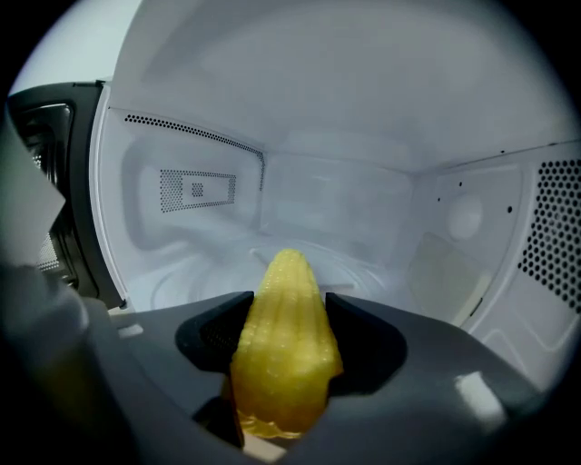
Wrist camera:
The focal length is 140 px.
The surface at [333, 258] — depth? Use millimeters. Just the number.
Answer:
230
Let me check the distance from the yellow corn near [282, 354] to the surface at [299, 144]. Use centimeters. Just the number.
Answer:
26
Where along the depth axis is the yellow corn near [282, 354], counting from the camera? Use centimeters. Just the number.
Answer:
5
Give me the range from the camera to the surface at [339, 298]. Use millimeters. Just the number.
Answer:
75
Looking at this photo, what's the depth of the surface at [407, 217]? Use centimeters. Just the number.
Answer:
18
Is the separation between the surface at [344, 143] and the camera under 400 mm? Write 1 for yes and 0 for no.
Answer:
1
